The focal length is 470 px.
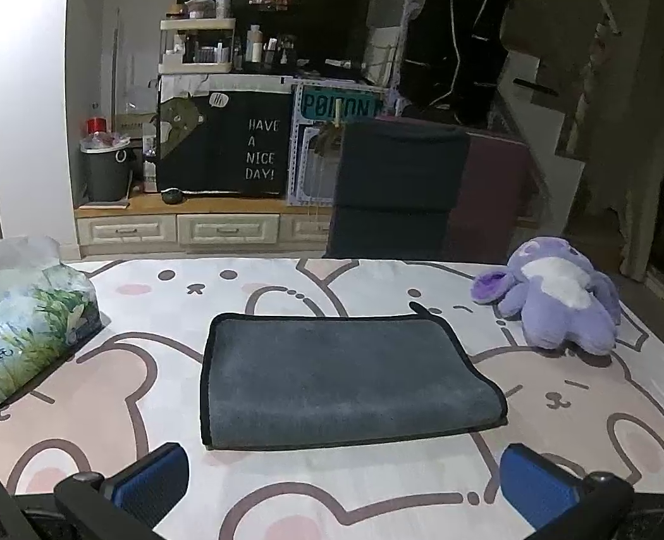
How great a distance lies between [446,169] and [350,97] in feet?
2.860

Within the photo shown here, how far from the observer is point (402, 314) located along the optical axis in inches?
24.24

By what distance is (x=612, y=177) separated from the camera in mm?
2777

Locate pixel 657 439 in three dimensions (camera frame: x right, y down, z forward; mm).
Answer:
(398, 191, 447)

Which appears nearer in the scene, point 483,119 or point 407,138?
point 407,138

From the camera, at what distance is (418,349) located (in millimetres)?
538

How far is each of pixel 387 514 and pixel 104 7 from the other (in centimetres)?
254.4

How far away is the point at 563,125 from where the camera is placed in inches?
87.48

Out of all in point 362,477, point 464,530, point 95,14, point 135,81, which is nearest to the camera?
point 464,530

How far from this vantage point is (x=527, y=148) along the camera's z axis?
2.034 metres

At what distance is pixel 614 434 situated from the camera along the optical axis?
45.3cm

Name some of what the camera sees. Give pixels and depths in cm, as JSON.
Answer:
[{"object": "pink-and-white bunny-print cover", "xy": [346, 509], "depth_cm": 35.1}, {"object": "purple plush toy", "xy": [553, 295], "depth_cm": 58.9}]

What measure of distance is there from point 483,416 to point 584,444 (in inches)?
5.15

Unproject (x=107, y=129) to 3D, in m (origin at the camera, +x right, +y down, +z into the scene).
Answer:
(-1.148, -0.758, 2.180)

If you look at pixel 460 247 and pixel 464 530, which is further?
pixel 460 247

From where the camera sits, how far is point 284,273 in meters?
0.670

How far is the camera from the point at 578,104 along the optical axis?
216.9 centimetres

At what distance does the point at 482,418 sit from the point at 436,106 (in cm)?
186.4
